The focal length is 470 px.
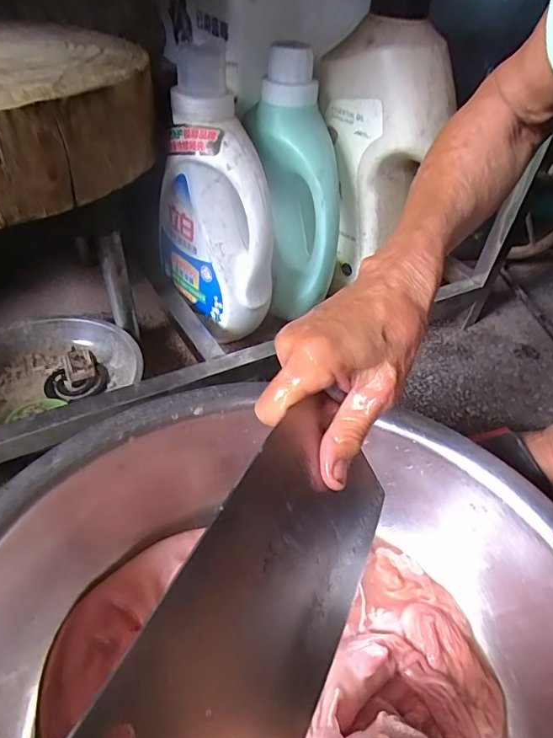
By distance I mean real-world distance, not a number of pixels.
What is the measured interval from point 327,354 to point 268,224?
290mm

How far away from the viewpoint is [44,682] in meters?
0.30

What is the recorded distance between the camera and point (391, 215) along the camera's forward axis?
61.8 centimetres

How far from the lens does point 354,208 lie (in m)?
0.62

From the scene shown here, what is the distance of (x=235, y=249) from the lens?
54.1cm

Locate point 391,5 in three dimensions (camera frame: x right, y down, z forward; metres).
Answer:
(0.121, -0.376, 0.537)

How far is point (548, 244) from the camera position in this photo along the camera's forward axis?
810 mm

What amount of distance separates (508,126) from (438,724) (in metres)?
0.42

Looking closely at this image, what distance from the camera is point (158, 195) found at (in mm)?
566

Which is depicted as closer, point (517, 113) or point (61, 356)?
point (517, 113)

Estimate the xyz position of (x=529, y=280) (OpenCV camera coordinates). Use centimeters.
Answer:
(43.5, -14.6, 82.8)

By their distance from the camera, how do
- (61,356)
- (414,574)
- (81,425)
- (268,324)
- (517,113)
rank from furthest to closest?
(268,324), (61,356), (81,425), (414,574), (517,113)

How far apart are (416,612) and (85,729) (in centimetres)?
25.6

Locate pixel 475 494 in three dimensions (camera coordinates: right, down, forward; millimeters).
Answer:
(156, 99, 359)

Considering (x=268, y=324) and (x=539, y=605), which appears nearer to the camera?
(x=539, y=605)

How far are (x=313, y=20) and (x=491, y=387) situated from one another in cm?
48.5

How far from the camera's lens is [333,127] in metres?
0.60

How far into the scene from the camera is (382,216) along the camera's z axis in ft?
2.01

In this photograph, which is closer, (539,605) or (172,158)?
(539,605)

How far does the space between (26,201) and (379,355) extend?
0.33 metres

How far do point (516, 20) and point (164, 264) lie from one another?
551 millimetres

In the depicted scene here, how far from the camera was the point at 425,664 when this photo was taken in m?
0.33

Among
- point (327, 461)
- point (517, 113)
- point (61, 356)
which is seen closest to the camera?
point (327, 461)
